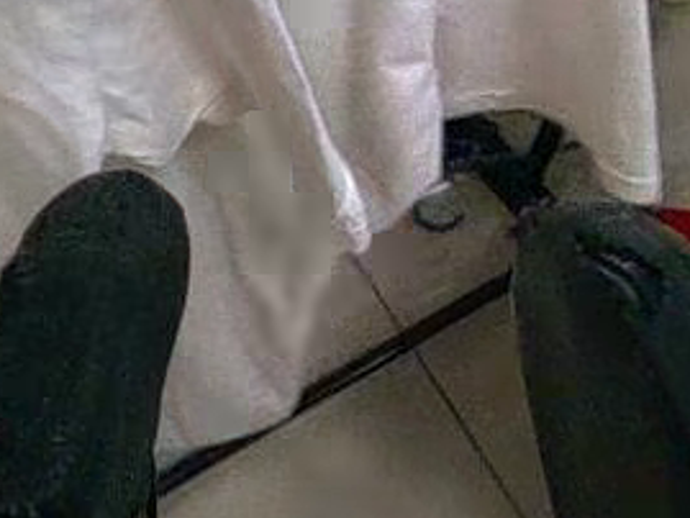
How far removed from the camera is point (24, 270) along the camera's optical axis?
81 mm

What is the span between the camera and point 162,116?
36.6cm

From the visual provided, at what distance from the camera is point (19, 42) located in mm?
318

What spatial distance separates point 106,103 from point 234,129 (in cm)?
7.7

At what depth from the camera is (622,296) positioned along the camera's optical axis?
0.079 m

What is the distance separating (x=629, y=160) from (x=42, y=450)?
383mm

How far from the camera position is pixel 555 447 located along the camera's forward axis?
0.310 ft

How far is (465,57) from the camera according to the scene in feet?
1.481

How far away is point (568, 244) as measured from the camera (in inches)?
3.36

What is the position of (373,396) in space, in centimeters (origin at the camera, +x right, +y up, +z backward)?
(2.2, -11.9, -93.0)

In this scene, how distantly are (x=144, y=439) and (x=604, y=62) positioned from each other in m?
0.360

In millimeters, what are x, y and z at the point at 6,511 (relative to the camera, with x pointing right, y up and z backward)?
(-20, -15, -61)

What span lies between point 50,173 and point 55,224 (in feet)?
0.985

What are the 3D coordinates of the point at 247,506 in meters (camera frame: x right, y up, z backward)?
(-0.084, -0.207, -0.892)

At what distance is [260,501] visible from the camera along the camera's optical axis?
89.4 cm

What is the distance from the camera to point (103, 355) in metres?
0.072
